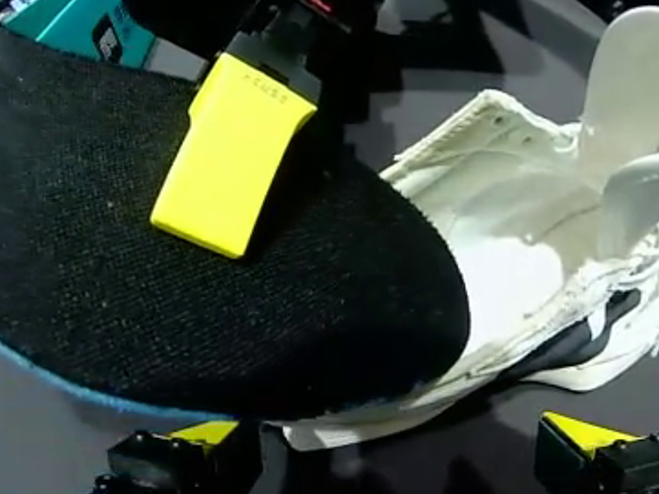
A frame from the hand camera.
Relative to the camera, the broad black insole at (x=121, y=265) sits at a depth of 6.3 cm.
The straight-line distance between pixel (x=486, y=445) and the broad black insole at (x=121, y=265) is 17.6 cm.
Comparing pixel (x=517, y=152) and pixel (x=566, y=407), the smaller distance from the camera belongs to pixel (x=517, y=152).
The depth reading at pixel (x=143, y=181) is 7.3 cm.
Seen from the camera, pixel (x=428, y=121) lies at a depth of 27.7 cm.
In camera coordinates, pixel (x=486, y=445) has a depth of 16.0 cm.
